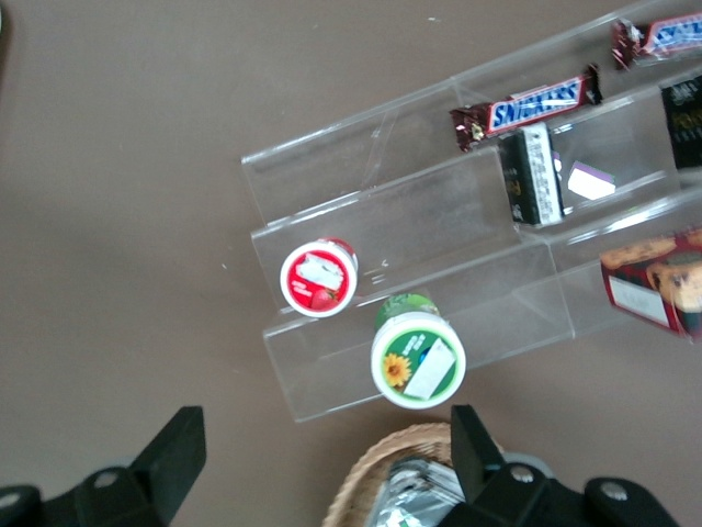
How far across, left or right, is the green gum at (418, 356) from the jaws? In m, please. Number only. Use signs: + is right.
+0.045
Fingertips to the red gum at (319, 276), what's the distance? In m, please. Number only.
0.156
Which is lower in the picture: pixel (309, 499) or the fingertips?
pixel (309, 499)
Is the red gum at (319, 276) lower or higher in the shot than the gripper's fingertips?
higher
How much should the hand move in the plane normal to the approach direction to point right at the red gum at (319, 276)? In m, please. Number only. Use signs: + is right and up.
-0.017, +0.025
